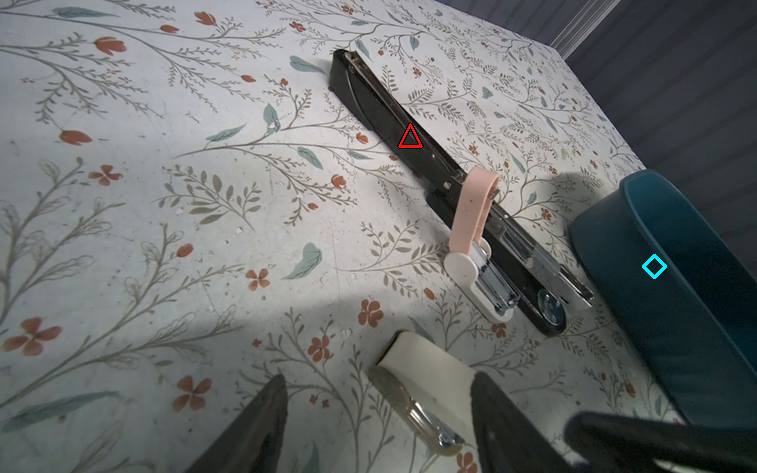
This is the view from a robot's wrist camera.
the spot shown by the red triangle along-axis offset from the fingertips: 0.17 m
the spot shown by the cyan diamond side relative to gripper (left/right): Right
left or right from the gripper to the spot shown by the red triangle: Right
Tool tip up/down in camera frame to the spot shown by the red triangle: Up
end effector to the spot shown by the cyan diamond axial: 0.13 m
